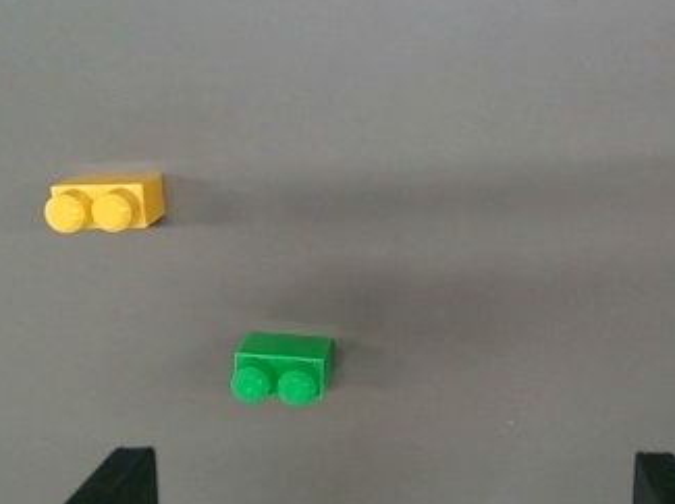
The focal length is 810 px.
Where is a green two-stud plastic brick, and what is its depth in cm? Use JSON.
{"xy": [289, 368], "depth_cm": 56.0}
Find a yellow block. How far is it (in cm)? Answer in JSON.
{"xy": [104, 202], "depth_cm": 52.7}
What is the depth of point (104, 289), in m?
0.589
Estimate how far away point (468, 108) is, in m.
0.563
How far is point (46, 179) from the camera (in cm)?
57.2
